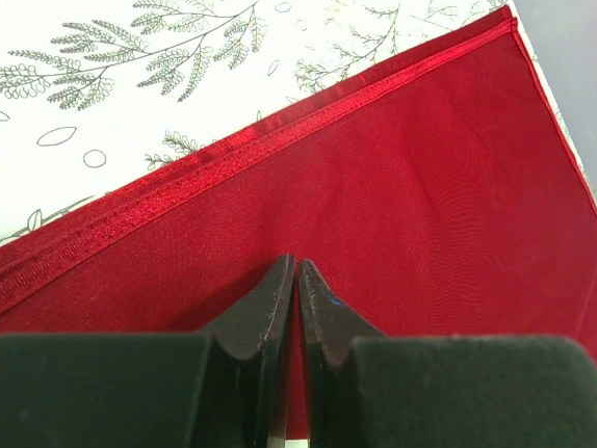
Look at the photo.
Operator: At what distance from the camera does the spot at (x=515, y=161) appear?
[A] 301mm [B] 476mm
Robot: A
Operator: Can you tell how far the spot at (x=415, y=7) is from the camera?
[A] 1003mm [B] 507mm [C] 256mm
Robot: C
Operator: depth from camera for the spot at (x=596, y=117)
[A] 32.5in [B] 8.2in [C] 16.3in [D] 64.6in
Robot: C
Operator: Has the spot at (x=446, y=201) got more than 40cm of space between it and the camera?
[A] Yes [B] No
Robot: B
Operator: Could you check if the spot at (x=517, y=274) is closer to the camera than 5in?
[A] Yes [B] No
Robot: B
